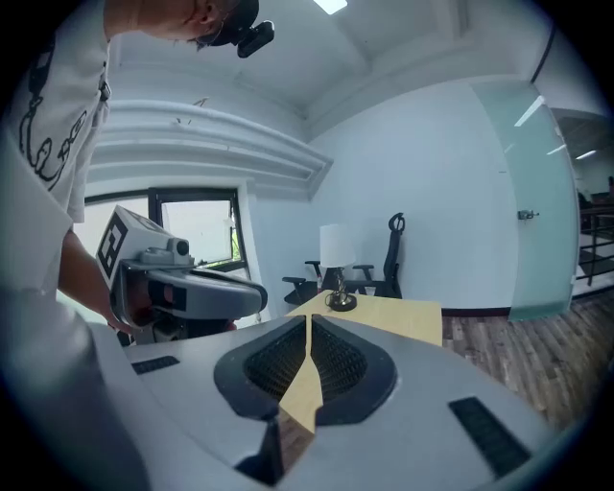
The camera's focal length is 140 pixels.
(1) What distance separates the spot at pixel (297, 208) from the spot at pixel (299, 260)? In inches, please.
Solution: 26.7 inches.
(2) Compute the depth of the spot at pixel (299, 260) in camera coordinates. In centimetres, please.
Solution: 185.0 centimetres.
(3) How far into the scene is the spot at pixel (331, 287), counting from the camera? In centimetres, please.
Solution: 131.3 centimetres.
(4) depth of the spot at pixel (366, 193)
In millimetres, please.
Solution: 1482 millimetres.
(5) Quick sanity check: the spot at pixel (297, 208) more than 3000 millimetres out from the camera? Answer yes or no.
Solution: No.
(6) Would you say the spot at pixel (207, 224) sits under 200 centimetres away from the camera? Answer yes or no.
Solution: Yes.
